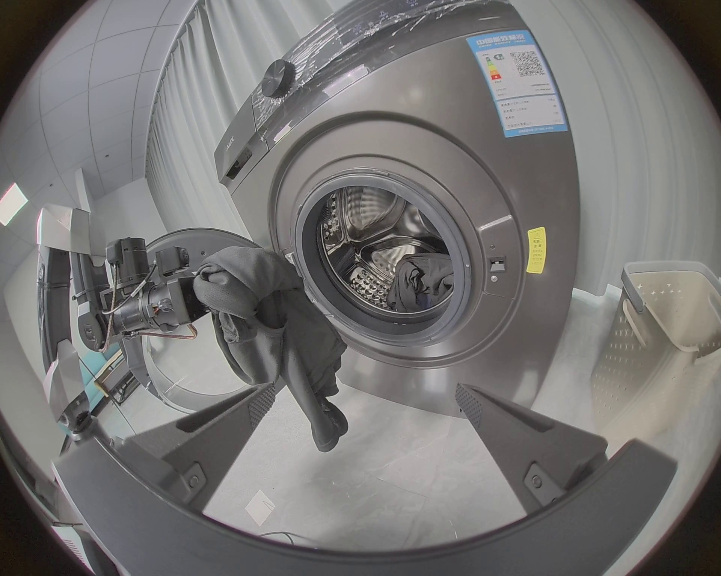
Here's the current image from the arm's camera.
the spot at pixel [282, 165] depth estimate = 27.4 centimetres
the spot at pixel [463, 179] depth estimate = 17.8 centimetres
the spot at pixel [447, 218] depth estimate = 21.0 centimetres
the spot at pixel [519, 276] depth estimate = 19.6 centimetres
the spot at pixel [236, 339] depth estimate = 16.5 centimetres
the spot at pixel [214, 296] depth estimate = 15.4 centimetres
